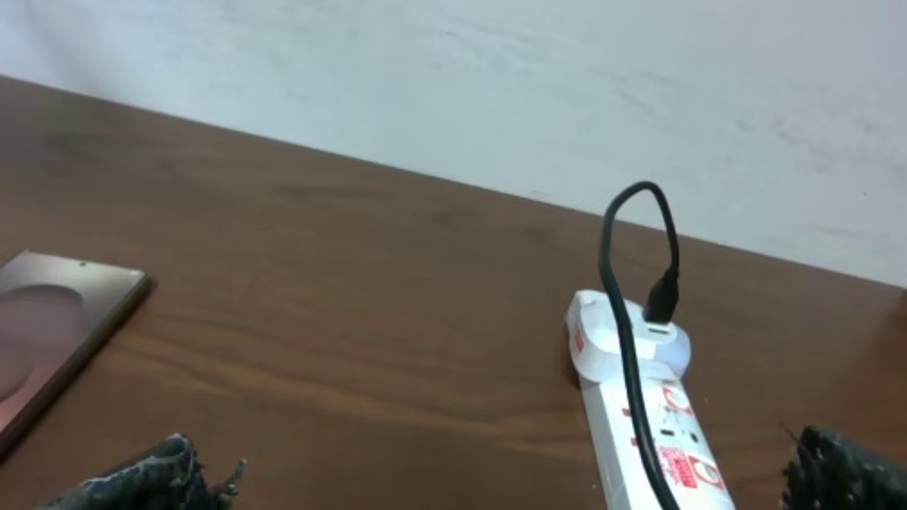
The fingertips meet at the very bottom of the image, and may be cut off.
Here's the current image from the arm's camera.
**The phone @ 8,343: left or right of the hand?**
Left

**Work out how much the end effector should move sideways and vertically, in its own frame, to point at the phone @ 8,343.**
Left 235 millimetres, down 77 millimetres

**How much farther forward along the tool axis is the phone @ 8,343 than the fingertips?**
171 millimetres

